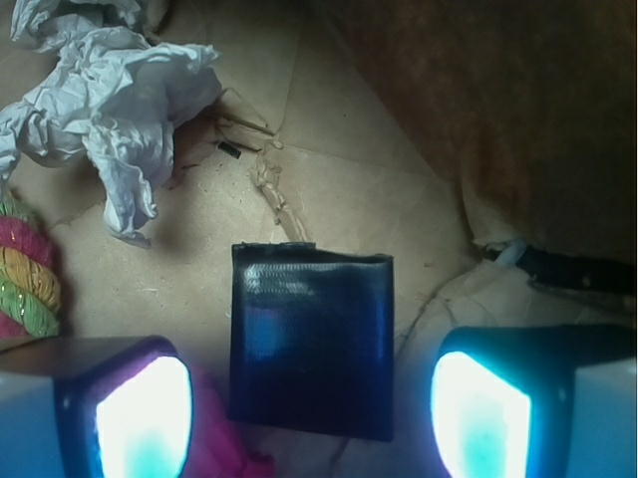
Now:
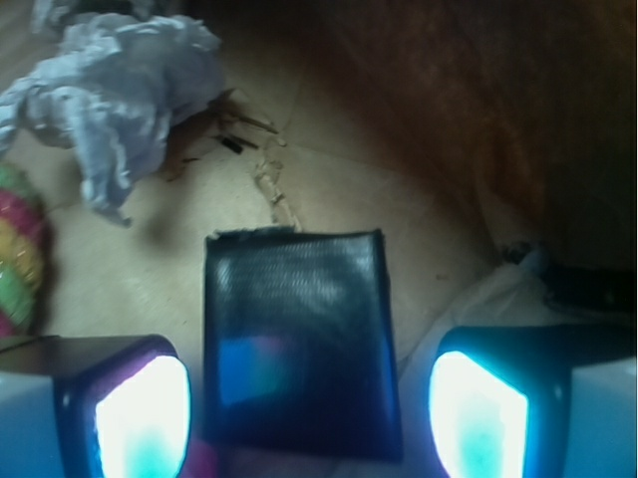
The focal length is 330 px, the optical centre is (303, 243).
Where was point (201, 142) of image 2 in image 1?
[199, 148]
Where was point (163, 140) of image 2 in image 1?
[171, 158]
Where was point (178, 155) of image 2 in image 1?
[178, 163]
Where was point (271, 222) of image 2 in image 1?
[275, 225]
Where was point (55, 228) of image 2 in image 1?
[61, 245]
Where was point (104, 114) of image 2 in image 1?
[124, 149]
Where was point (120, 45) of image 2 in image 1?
[131, 76]
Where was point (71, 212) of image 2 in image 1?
[74, 227]
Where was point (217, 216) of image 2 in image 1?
[223, 221]
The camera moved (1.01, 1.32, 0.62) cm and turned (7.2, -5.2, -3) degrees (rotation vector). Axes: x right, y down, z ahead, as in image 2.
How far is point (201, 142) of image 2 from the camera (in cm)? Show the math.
Match in image 1: (199, 148)
Lens distortion: small
Corrected for the turn = (199, 148) rotated by (-7.2, 5.2, 3) degrees = (237, 189)
Parallax in y = 189 - 142 = 47 px
Pixels from centre = 189 - 243 = -54 px
Depth = (focal length * move down - pixels from centre * move ahead) / parallax = (330 * 1.32 - (-54) * 0.62) / 47 = (435.6 - (-33.48)) / 47 = 469.08 / 47 = 10.0 cm
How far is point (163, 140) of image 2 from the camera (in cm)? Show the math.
Match in image 1: (171, 158)
Lens distortion: small
Corrected for the turn = (171, 158) rotated by (-7.2, 5.2, 3) degrees = (211, 197)
Parallax in y = 197 - 140 = 57 px
Pixels from centre = 197 - 243 = -46 px
Depth = (focal length * move down - pixels from centre * move ahead) / parallax = (330 * 1.32 - (-46) * 0.62) / 57 = (435.6 - (-28.52)) / 57 = 464.12 / 57 = 8.1 cm
